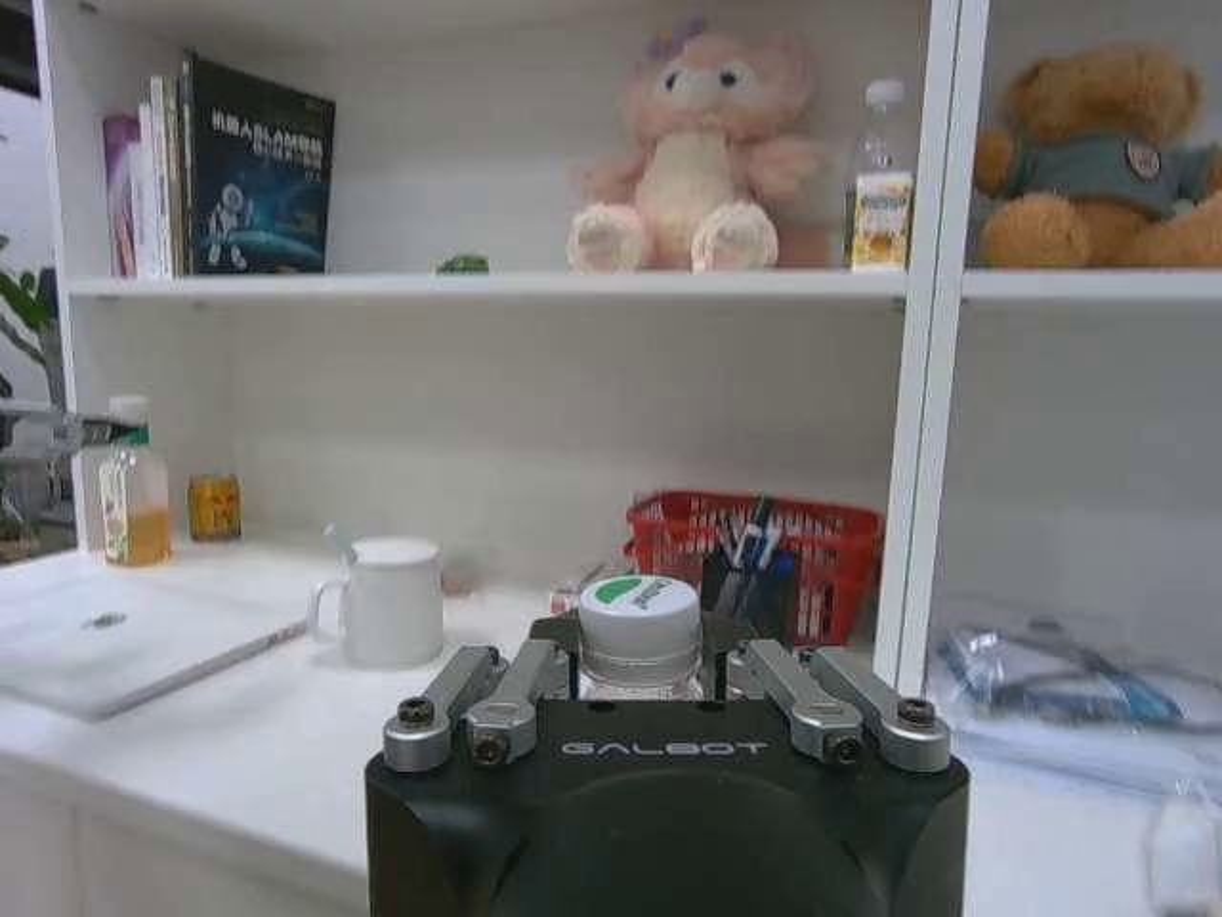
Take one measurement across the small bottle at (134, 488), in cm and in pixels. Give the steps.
Physical span ≈ 20.4 cm
Endpoints: (128, 395), (139, 563)
Apparent span = √((139 − 128)² + (563 − 395)²) = 168 px
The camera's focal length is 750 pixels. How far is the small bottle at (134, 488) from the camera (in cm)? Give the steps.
Distance = focal length × physical span ÷ apparent span = 750 × 20.4 ÷ 168 = 91.1 cm
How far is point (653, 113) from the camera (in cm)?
74.5
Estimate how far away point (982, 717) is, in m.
0.56
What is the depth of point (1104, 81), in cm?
61.1
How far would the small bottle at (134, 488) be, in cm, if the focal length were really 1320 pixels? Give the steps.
Distance = focal length × physical span ÷ apparent span = 1320 × 20.4 ÷ 168 = 160.3 cm
